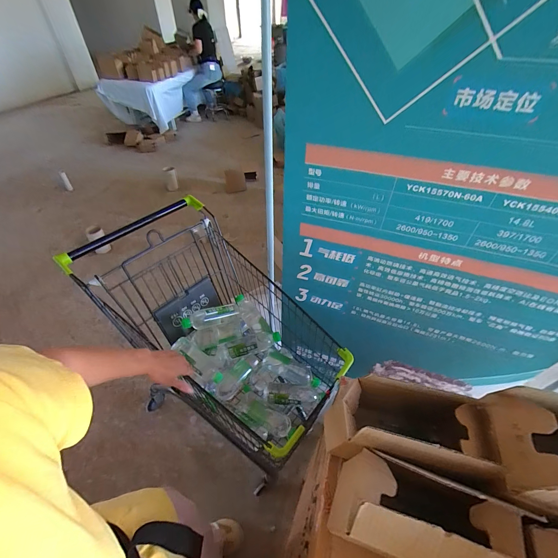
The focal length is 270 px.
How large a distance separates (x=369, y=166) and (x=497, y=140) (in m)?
0.197

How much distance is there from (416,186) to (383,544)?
1.737ft

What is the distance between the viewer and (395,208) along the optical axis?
1.819 feet

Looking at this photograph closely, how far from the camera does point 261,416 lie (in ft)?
2.622

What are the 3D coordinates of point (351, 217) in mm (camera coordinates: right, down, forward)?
(162, -137, 610)

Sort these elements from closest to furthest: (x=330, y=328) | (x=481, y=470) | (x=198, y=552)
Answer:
(x=481, y=470)
(x=198, y=552)
(x=330, y=328)

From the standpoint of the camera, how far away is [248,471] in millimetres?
1072

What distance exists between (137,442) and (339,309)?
3.364 ft

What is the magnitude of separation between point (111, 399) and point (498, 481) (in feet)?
4.555

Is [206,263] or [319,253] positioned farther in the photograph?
[206,263]

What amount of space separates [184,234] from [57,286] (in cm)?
137.7

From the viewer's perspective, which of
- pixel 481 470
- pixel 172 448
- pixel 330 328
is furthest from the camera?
pixel 172 448

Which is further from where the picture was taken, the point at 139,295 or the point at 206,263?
the point at 206,263

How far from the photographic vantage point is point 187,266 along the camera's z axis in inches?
35.63

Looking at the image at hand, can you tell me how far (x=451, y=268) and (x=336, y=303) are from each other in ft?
1.075

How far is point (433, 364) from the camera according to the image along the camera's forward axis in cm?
82.9

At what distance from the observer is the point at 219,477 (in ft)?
3.510

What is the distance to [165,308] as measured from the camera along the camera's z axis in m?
0.867

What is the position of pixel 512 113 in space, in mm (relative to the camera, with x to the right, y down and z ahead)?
(325, -230, 380)

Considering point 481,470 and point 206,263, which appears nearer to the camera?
point 481,470

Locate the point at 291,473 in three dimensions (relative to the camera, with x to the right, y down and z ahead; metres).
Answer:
(0.048, 0.753, 1.056)

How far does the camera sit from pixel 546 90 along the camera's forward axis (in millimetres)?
351

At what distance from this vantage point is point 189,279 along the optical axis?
0.920 m
